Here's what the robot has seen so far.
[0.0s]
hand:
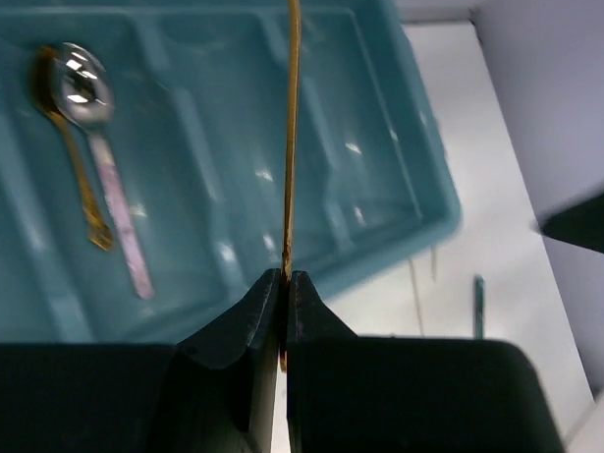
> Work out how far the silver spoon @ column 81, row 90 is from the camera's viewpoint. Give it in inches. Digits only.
11.9
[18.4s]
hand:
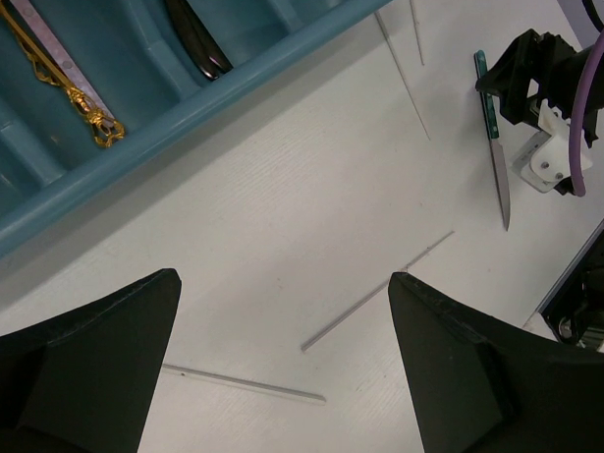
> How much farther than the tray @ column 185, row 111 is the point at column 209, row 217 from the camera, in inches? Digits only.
3.6
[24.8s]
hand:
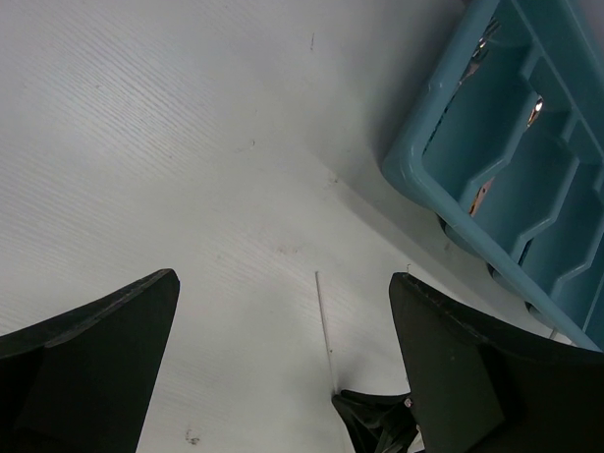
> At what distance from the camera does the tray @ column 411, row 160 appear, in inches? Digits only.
12.4
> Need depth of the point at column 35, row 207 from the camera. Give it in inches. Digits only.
10.4
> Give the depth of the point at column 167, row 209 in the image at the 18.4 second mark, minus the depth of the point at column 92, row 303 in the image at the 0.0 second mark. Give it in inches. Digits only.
2.4
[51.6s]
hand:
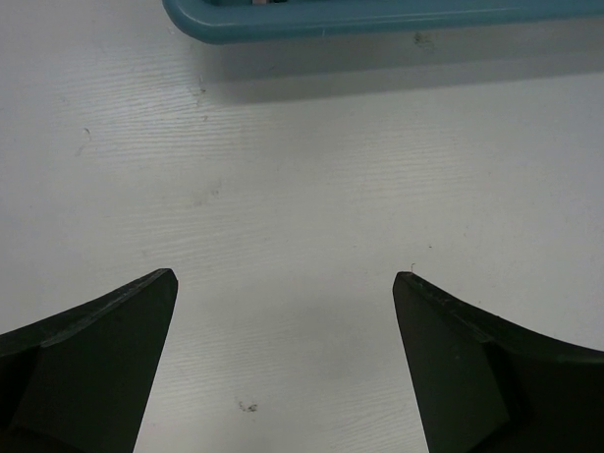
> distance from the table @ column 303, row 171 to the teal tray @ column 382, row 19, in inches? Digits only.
5.1
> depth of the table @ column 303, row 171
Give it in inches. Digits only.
12.9
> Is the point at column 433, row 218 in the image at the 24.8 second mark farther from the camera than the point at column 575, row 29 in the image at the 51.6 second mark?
yes
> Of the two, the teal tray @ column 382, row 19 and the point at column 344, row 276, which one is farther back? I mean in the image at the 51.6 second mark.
point at column 344, row 276
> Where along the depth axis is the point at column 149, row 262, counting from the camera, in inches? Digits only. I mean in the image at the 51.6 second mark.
12.3
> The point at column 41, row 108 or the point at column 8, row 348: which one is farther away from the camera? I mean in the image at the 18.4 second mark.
point at column 41, row 108
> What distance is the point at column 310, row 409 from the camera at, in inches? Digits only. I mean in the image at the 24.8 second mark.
15.5
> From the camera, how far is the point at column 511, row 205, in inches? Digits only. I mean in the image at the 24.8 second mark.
19.6
